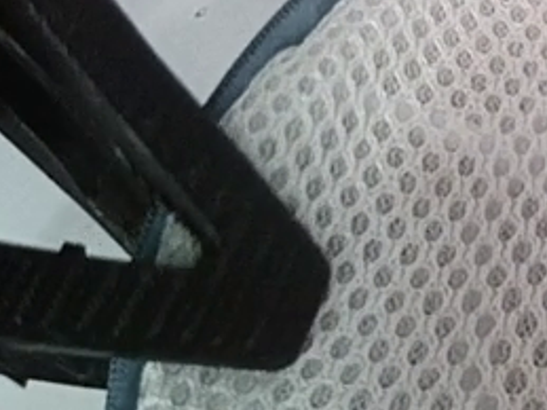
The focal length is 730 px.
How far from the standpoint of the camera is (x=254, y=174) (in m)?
0.087

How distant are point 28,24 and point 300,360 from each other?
0.163 ft

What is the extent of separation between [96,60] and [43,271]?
0.082ft

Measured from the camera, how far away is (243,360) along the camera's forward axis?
0.271 ft

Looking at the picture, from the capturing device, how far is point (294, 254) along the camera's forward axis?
0.087 meters

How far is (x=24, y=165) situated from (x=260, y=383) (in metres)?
0.195

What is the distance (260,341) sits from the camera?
8.3cm

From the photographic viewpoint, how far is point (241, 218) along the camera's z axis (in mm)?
85

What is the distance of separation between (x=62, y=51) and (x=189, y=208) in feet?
0.076

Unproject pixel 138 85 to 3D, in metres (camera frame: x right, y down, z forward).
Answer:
(-0.015, -0.014, 0.082)

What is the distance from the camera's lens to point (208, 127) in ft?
0.281

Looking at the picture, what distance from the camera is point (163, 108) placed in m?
0.083

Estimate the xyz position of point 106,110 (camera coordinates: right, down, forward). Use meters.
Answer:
(-0.019, -0.011, 0.081)

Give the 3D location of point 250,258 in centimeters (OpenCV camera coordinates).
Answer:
(-0.3, 0.6, 8.4)

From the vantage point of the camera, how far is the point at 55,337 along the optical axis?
0.240 feet

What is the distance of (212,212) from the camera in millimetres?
84
